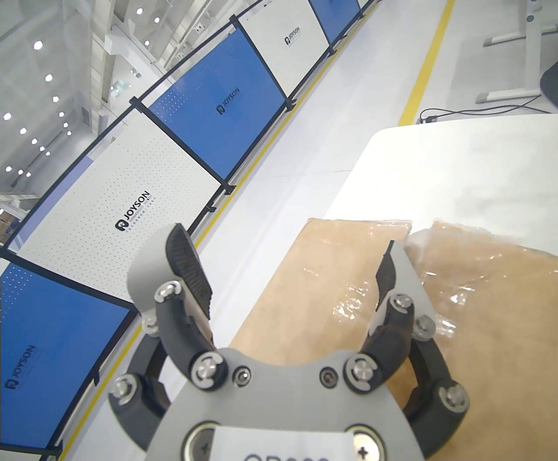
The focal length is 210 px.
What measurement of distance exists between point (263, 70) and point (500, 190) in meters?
2.808

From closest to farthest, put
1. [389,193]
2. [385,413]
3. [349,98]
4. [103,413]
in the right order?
[385,413] < [389,193] < [103,413] < [349,98]

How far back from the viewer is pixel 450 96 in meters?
1.269

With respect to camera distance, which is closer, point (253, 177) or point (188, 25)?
point (253, 177)

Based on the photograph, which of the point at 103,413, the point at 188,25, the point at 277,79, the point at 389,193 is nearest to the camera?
the point at 389,193

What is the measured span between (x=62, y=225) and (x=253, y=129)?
2014mm

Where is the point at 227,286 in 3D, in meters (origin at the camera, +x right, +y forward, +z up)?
(-0.404, 1.470, -0.393)

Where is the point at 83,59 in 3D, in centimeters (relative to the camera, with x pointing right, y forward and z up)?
(-447.7, 409.6, 378.4)

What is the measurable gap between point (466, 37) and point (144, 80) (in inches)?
239.38

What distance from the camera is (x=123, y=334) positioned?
6.043 feet

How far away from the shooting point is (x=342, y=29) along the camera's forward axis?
2951mm

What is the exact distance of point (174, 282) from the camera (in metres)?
0.084

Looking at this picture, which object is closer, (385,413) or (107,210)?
(385,413)

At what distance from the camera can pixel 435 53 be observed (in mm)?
1632

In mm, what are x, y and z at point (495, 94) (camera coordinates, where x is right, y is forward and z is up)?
(1197, 1051, 778)

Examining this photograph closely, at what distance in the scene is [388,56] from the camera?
2.032 metres

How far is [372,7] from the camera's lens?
3259 millimetres

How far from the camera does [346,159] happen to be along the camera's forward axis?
1518 mm

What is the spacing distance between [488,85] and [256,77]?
214.7cm

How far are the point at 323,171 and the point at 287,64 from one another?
190.7cm

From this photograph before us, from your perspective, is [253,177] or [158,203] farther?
[253,177]

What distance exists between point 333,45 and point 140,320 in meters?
4.241

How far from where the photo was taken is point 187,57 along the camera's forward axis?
1.860 meters
